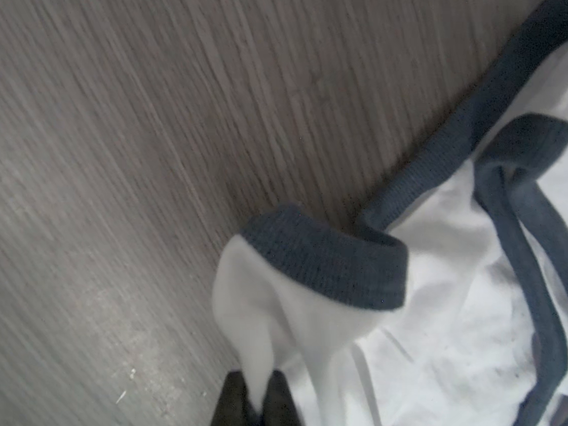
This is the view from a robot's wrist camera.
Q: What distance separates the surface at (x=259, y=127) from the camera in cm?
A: The camera is 12.1 centimeters from the surface at (x=259, y=127).
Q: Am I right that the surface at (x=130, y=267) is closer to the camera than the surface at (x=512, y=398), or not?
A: Yep.
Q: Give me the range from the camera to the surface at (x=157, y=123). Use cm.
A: Around 10.9 centimeters.
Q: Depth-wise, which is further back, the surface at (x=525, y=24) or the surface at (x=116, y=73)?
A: Farther: the surface at (x=525, y=24)
